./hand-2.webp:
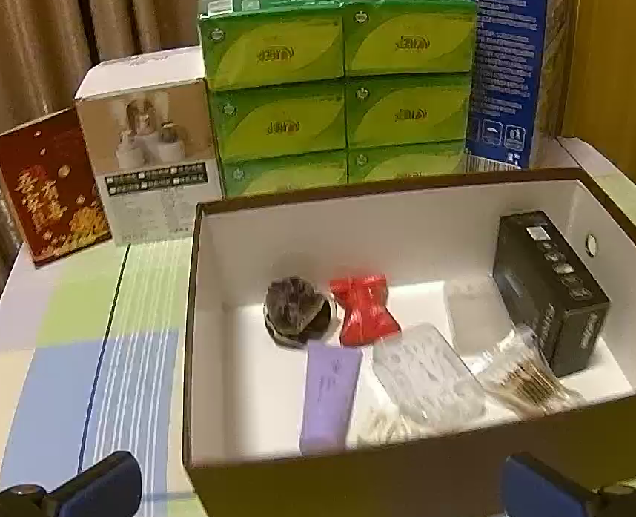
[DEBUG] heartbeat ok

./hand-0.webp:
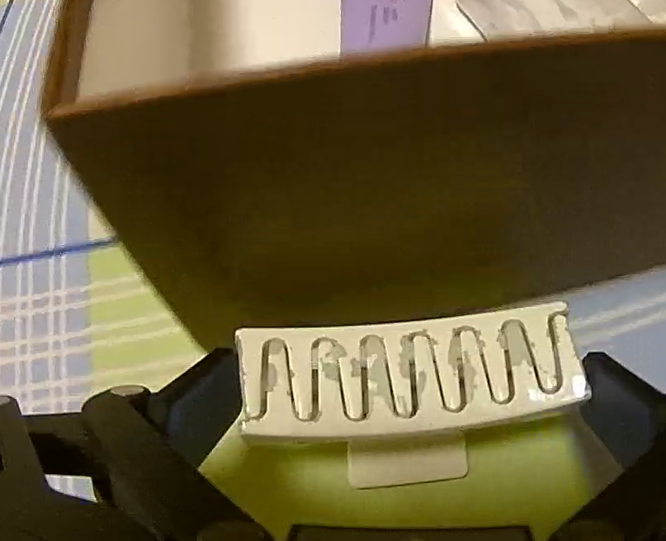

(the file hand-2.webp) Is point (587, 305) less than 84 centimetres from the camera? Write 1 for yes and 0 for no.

1

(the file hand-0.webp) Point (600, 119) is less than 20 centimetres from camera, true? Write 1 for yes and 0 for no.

1

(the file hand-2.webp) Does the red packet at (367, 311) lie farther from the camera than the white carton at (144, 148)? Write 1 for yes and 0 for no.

0

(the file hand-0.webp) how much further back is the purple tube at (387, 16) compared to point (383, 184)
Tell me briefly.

10.9 centimetres farther.

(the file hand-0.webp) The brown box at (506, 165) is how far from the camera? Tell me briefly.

I'd estimate 12.1 centimetres.

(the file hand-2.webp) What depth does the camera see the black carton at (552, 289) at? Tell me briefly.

38.9 centimetres from the camera.

